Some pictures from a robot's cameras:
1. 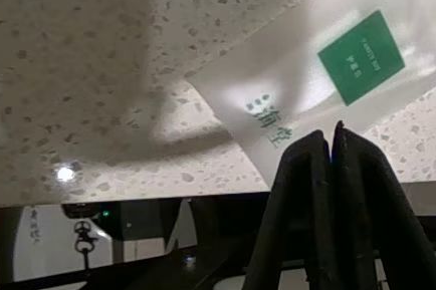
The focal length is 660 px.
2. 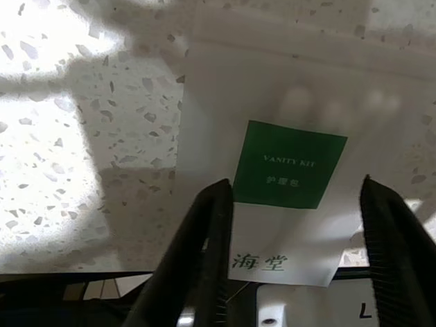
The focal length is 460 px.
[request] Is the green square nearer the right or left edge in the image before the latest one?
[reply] right
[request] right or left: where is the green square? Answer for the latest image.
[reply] right
